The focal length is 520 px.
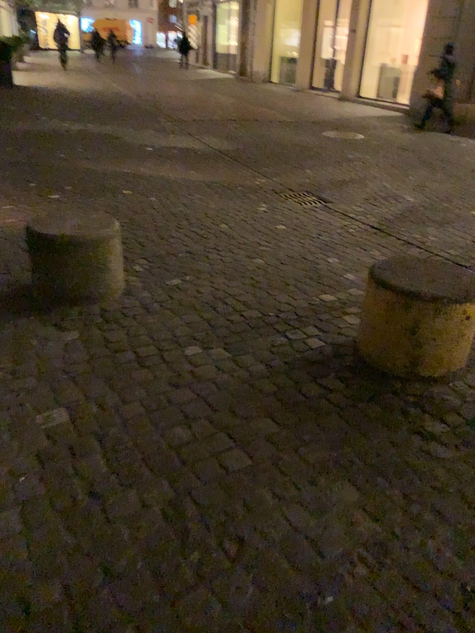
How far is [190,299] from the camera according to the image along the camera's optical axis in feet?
9.95

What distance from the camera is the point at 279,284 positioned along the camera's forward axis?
10.9 ft

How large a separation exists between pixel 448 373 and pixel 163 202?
329 cm

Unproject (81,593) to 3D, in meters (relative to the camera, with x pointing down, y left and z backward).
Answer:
(0.73, 0.40, -1.34)

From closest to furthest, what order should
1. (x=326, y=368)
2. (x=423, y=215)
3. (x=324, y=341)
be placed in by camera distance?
(x=326, y=368)
(x=324, y=341)
(x=423, y=215)

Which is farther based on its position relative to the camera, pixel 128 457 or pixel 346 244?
pixel 346 244

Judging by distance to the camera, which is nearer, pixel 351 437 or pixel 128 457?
pixel 128 457

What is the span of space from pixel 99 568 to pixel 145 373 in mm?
977

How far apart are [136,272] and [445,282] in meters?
1.85

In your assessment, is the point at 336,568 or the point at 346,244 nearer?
the point at 336,568

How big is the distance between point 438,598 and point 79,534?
99 cm

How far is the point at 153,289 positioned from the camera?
10.3ft

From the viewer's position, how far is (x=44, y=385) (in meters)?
2.19

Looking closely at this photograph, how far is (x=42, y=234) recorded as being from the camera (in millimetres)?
2787

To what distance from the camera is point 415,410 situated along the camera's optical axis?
2107 mm

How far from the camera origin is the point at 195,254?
12.2 feet

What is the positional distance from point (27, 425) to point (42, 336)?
72 centimetres

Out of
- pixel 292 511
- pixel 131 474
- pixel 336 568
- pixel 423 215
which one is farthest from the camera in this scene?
pixel 423 215

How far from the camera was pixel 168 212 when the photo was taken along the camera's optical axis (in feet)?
15.1

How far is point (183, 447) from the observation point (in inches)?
73.0

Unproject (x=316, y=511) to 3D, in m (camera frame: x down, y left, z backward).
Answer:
(0.62, -0.25, -1.61)

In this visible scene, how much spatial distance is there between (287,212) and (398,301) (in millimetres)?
2718

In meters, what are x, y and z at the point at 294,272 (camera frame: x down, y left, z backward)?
(-0.25, -0.39, -3.52)
